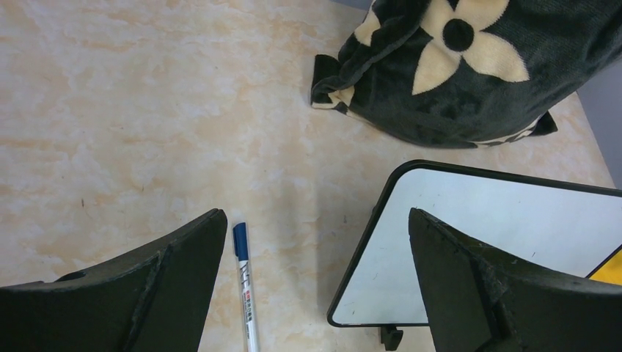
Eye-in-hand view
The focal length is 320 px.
Compared with panning right, does panning the camera left carry less or more chance of the whiteboard seen at 551,224 blocking the middle of the view? -> less
Which of left or right would make the claim 'the marker seen at 240,242 isn't on the gripper's ___' a lie, judging by the camera view? -> left
